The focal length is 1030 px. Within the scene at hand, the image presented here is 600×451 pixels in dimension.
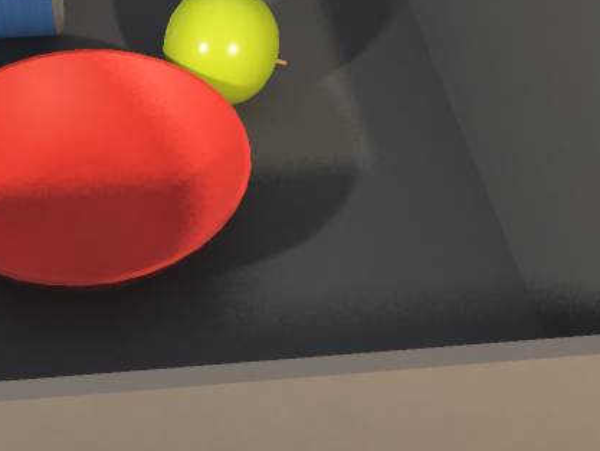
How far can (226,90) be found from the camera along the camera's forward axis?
0.595m

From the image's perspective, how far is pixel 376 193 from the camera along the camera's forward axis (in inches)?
23.36

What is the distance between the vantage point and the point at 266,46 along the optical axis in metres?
0.593

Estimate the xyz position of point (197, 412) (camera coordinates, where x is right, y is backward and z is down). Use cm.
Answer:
(-3.1, -31.1, 5.6)

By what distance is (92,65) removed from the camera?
590 mm

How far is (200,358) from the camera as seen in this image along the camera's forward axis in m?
0.507

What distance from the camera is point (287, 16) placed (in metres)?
0.698

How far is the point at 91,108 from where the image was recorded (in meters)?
0.594

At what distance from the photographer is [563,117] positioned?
1.633ft

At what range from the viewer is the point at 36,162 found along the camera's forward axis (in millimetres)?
580

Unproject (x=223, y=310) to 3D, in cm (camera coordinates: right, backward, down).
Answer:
(-3.9, -52.8, 4.3)
